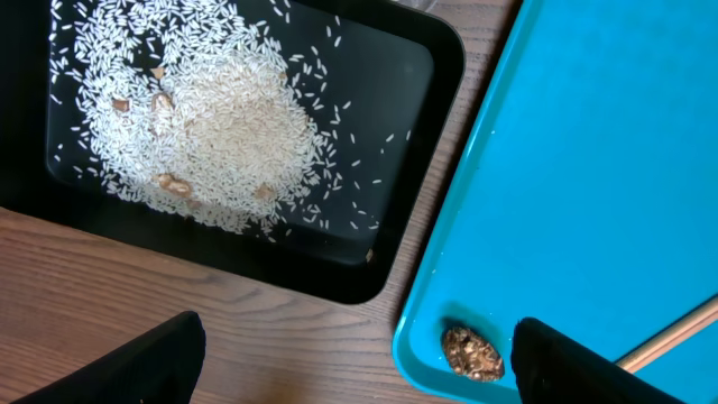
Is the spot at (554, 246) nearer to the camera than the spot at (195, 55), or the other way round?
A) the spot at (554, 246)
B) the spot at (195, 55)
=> B)
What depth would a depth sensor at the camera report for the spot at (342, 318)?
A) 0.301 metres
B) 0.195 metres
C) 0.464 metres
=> A)
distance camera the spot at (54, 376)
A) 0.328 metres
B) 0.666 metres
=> A)
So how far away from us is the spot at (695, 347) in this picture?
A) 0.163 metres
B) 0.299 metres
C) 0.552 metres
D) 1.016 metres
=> B)
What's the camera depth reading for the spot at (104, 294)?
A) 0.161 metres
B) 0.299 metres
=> B)
